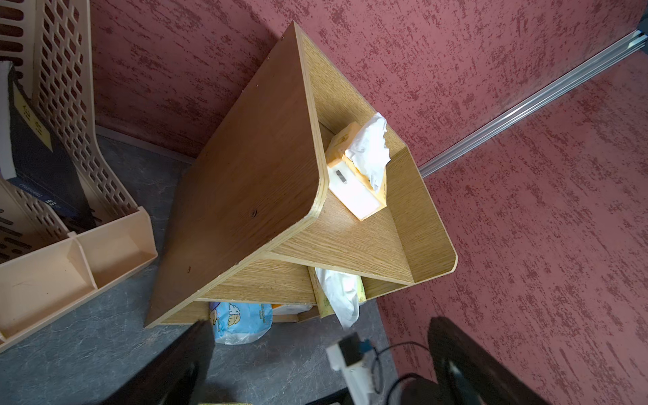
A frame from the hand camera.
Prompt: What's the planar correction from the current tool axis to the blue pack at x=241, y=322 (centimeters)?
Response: Aligning the claw with the blue pack at x=241, y=322 in the tool frame takes 14.5 cm left and 28.3 cm down.

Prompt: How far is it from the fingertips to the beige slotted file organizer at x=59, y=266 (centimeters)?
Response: 40.6 cm away.

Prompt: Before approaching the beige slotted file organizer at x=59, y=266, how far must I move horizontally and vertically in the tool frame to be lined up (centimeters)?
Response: It's 34.9 cm left and 12.0 cm down in the gripper's frame.

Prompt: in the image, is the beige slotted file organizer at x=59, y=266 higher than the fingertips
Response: Yes.

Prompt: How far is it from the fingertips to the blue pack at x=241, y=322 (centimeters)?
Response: 38.2 cm away.

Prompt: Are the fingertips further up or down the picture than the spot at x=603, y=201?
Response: The fingertips are further down in the picture.

